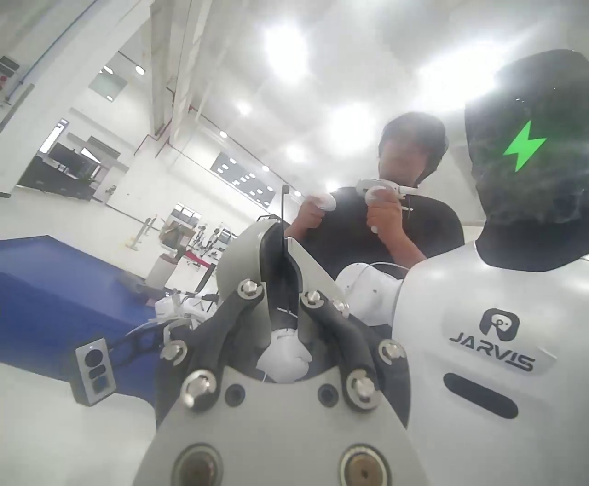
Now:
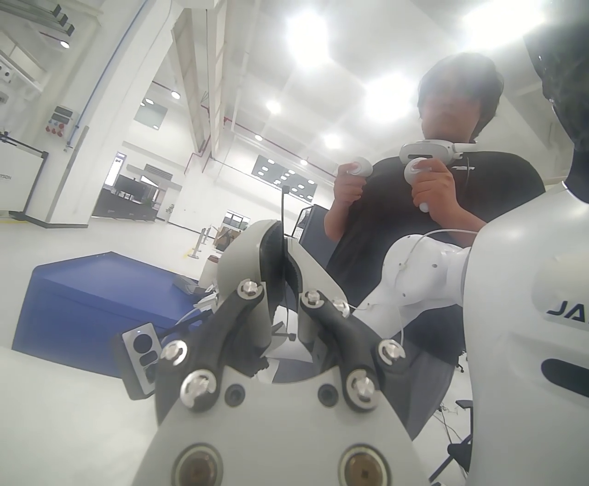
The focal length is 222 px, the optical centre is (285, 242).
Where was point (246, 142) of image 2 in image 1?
[209, 136]
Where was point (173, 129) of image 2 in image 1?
[129, 105]
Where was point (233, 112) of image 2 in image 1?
[201, 103]
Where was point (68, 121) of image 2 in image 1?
[12, 75]
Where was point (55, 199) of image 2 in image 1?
out of view
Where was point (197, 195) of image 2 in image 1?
[146, 181]
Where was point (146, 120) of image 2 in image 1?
[100, 89]
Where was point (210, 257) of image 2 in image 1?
[162, 255]
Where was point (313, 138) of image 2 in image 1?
[278, 147]
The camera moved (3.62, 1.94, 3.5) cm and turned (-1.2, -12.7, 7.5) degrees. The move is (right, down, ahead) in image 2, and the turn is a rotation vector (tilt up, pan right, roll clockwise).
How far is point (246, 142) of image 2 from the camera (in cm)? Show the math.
Same point in image 1: (209, 136)
Lens distortion: small
Without the rotation = (209, 136) rotated by (1.2, 12.7, -7.5) degrees = (248, 144)
Shift in x = 248 − 246 = 2 px, too small to triangulate
Depth by eye ≈ 763.7 cm
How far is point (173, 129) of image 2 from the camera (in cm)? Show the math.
Same point in image 1: (129, 105)
Lens distortion: too large to triangulate
Depth by eye ≈ 665.3 cm
